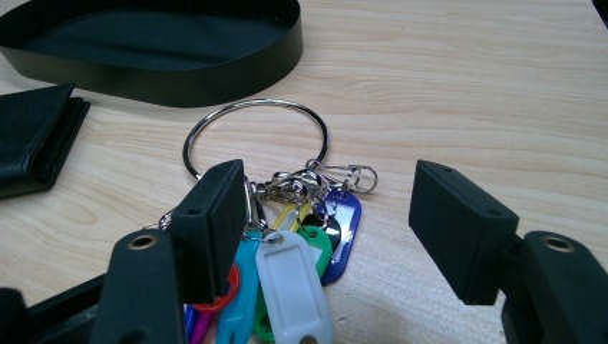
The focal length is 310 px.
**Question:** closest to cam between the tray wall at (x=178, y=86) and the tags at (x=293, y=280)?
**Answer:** The tags.

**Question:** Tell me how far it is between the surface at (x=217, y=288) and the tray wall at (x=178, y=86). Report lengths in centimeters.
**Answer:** Roughly 17.0cm.

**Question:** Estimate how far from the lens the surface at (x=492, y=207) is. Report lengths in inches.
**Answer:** Roughly 2.9in.

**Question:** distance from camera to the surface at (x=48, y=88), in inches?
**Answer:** Roughly 9.0in.

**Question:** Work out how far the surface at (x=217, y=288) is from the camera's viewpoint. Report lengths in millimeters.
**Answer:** Roughly 74mm.

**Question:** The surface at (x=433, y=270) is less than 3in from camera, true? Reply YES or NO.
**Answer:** NO.

